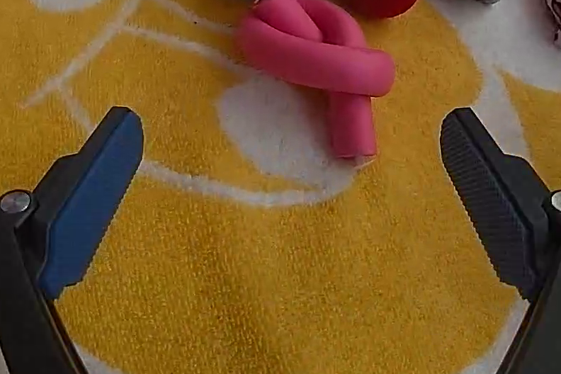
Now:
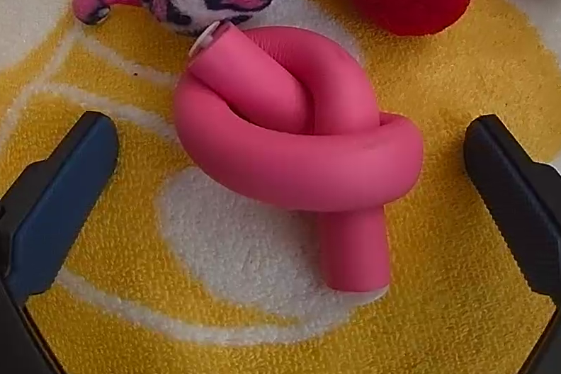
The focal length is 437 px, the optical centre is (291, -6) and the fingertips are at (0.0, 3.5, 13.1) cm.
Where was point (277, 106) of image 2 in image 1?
[309, 33]
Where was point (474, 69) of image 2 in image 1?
[415, 46]
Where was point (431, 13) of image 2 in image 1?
out of view
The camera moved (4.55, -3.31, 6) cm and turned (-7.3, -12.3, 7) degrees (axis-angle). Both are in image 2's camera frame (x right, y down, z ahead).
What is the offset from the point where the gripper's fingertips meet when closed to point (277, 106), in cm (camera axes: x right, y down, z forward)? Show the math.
Match in image 1: (309, 33)
Lens distortion: small
Corrected for the turn = (309, 33) rotated by (7.3, 12.3, -7) degrees = (406, -31)
Shift in y = -31 − 106 = -137 px
Pixels from centre = -31 − (-6) = -25 px
Depth = (focal length × move down − pixels from centre × move ahead) / shift = (437 × (-3.31) − (-25) × 6) / (-137) = (-1446.47 − (-150)) / (-137) = -1296.47 / (-137) = 9.5 cm
Right of the camera = (x − centre x) × depth / focal length = (277 − 291) × 9.5 / 437 = -0.3 cm
Down from the camera = (y − centre y) × depth / focal length = (106 − (-6)) × 9.5 / 437 = 2.4 cm
From the fingertips = (right, down, depth) − fingertips = (-0.3, 2.4, 9.5) − (0.0, 3.5, 13.1) = (-0.3, -1.1, -3.6) cm
Between the fingers? no
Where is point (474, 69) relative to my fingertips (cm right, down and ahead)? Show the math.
Match in image 1: (415, 46)
Lens distortion: significant, but it mostly cancels in the depth
Corrected for the turn = (415, 46) rotated by (7.3, 12.3, -7) degrees = (526, -31)
Shift in y = -31 − 69 = -100 px
Pixels from centre = -31 − (-6) = -25 px
Depth = (focal length × move down − pixels from centre × move ahead) / shift = (437 × (-3.31) − (-25) × 6) / (-100) = (-1446.47 − (-150)) / (-100) = -1296.47 / (-100) = 13.0 cm
Right of the camera ≈ 5.9 cm
Down from the camera ≈ 2.4 cm
From the fingertips = (right, down, depth) − fingertips = (5.9, 2.4, 13.0) − (0.0, 3.5, 13.1) = (5.9, -1.1, -0.1) cm
Between the fingers? no
